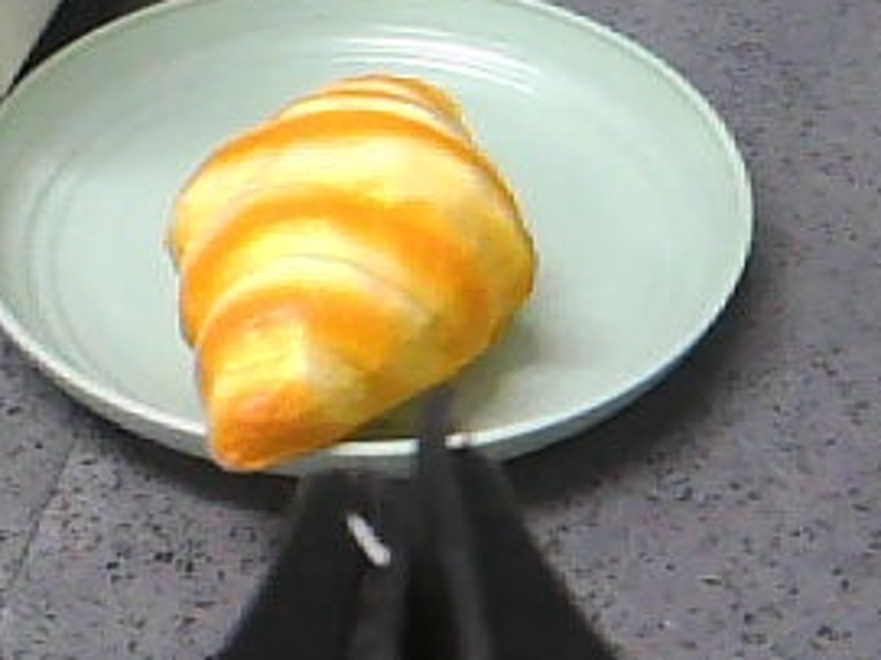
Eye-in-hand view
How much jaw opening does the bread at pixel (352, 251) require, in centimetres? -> About 7.7 centimetres across.
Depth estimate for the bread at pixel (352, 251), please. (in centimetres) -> Maybe 32.7 centimetres.
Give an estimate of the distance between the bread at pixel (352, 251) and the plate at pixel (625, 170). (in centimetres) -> Somewhere around 12.8 centimetres.
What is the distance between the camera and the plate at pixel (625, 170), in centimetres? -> Approximately 43.2 centimetres.
